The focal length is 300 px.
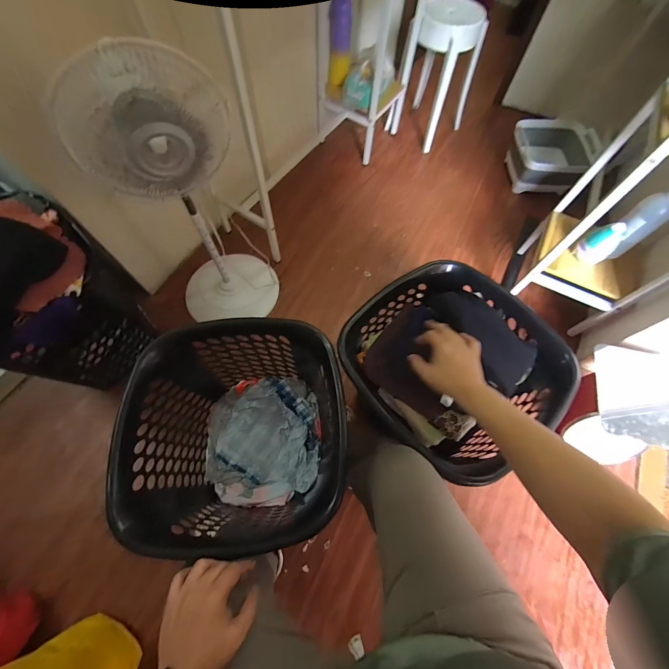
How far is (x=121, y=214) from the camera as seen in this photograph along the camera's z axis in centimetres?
91.7

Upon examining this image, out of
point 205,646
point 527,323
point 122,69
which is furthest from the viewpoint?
point 527,323

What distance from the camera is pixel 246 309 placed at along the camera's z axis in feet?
3.715

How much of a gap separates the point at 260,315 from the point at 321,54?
109.7 cm

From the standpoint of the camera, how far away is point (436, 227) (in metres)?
1.300

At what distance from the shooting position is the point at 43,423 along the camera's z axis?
3.170 ft

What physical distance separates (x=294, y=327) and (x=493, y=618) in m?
0.536

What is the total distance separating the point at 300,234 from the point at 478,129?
126.0 centimetres

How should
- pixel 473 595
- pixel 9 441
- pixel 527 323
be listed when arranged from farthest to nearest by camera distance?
pixel 9 441 → pixel 527 323 → pixel 473 595

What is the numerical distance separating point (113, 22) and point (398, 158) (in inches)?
46.87

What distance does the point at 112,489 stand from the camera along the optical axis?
0.501 m

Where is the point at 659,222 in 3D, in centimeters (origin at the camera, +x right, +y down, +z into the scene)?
(88.7, -30.7, 82.7)

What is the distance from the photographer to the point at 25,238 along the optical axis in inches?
23.67

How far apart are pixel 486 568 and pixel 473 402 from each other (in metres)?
0.234

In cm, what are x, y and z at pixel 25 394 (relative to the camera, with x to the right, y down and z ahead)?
(-98.2, 19.1, 96.6)

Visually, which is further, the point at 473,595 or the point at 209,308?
the point at 209,308

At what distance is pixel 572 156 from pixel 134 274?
1943 mm

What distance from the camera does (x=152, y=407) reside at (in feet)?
1.991

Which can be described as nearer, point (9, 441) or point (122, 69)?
point (122, 69)

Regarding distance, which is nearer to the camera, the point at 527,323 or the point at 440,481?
the point at 440,481

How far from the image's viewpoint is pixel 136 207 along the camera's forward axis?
94.1cm

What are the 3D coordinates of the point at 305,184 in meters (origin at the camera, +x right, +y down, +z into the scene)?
(-0.133, -0.677, 1.364)

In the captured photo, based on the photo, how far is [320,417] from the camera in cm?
80.4
